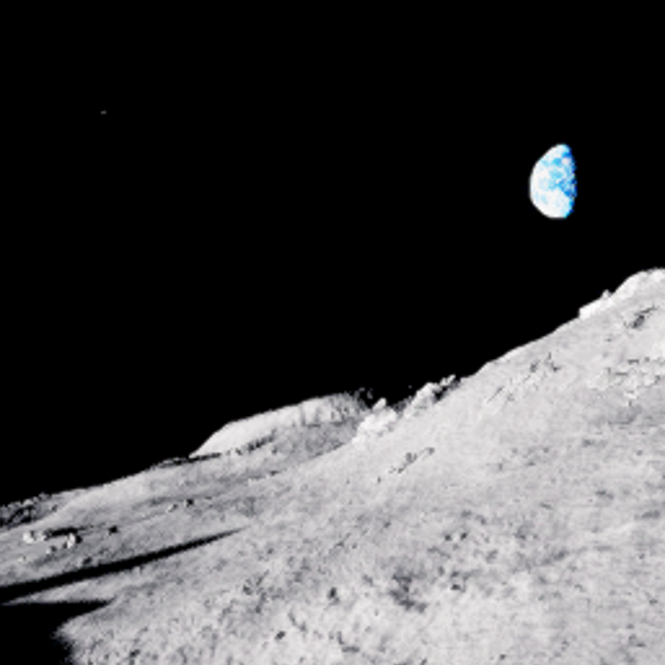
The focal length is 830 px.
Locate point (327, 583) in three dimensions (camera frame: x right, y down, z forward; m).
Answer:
(-0.19, 11.32, 36.37)

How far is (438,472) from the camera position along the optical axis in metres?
57.0

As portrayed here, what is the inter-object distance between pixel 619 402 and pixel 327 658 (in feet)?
102

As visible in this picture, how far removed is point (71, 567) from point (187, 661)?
43.4 m

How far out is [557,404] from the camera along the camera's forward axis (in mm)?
56398

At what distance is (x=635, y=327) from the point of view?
205ft

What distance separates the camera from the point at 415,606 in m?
28.1

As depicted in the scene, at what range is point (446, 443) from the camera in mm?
63525

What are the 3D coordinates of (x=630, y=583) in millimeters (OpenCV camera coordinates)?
(7357, 6267, 19983)

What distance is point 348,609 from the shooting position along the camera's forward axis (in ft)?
103

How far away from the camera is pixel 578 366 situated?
200 feet

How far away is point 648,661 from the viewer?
13392 mm

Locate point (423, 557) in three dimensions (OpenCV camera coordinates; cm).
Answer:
(380, 950, 3393)

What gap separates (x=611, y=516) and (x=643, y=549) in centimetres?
552

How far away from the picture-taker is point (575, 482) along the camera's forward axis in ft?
116

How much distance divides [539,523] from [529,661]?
14.3 meters

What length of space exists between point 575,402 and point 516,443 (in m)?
5.18
